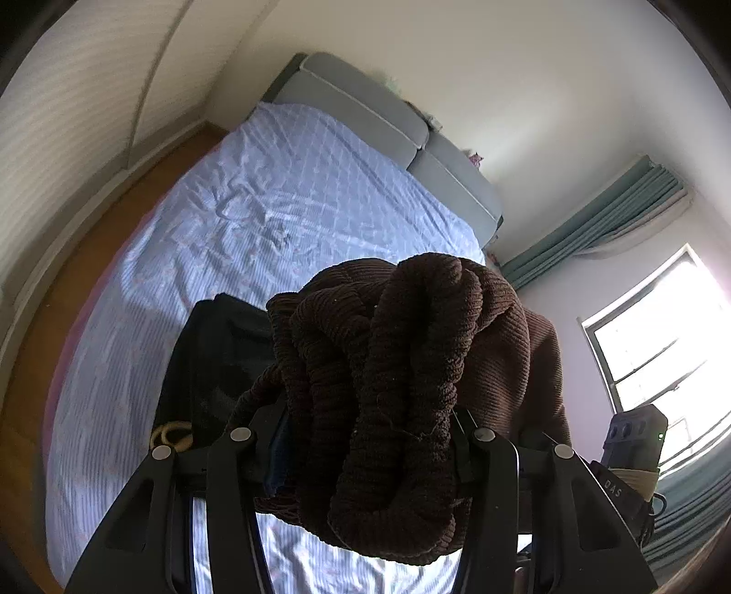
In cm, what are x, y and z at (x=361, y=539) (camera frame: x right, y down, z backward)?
(0.0, 6.9, -6.3)

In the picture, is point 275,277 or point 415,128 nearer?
point 275,277

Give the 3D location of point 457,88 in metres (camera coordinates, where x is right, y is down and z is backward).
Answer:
(0.641, -1.490, -1.364)

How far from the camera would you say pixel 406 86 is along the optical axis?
1.383 meters

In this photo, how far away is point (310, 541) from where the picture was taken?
0.335 meters

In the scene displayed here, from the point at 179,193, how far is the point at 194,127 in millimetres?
1354

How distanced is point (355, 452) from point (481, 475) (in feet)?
0.129

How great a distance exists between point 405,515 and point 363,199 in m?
1.114

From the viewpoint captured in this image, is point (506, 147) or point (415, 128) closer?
point (415, 128)

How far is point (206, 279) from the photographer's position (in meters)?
0.469

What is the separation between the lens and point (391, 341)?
86mm

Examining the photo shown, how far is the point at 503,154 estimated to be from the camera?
172.1 cm

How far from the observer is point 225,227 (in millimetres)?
559

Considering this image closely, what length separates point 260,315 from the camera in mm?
399

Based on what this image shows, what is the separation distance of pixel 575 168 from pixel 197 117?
9.773ft

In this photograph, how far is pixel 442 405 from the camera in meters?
0.077

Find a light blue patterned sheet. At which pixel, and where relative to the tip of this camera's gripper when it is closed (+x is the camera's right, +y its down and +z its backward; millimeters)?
(283, 192), offset (-231, -386, -630)

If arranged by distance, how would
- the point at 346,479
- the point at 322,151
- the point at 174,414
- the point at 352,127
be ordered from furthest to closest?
the point at 352,127, the point at 322,151, the point at 174,414, the point at 346,479
